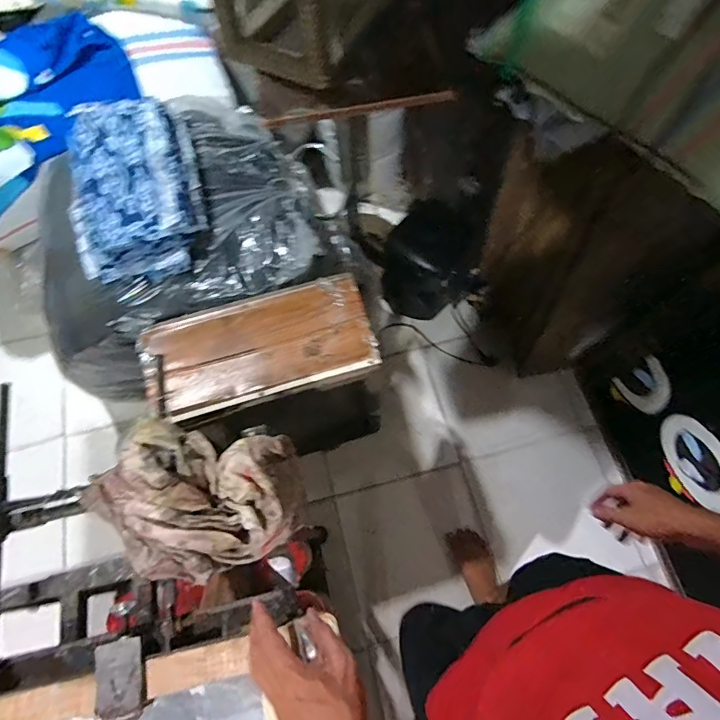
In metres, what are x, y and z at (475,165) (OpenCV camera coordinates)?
(0.314, -0.528, 1.231)

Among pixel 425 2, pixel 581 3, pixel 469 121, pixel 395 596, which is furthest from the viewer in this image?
pixel 395 596

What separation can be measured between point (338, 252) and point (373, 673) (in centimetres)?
113.9

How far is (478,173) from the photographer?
48.75 inches

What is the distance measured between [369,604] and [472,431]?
23.30 inches

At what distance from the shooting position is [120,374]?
110.0cm

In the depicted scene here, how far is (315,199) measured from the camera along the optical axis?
1.473 metres

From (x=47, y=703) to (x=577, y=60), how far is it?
1.123 m

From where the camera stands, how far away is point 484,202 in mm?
1285

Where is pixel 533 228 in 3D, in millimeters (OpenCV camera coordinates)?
(462, -351, 1205)

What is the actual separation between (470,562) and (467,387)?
54.1cm

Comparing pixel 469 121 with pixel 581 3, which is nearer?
pixel 581 3

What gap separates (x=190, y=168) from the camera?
1011mm

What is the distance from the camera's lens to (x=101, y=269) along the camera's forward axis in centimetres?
99.8

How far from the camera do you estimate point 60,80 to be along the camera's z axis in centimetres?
120.7

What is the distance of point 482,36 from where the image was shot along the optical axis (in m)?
0.781

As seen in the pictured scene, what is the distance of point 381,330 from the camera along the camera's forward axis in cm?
156.9

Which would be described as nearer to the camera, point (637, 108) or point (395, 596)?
point (637, 108)

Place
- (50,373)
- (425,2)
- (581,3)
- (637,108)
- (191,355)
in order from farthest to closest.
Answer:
1. (50,373)
2. (425,2)
3. (191,355)
4. (637,108)
5. (581,3)

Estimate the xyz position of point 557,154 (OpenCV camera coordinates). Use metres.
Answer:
(0.396, -0.412, 0.909)

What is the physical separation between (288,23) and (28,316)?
136.8 centimetres

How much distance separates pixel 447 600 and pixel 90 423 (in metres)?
1.254

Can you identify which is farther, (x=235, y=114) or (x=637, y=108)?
(x=235, y=114)
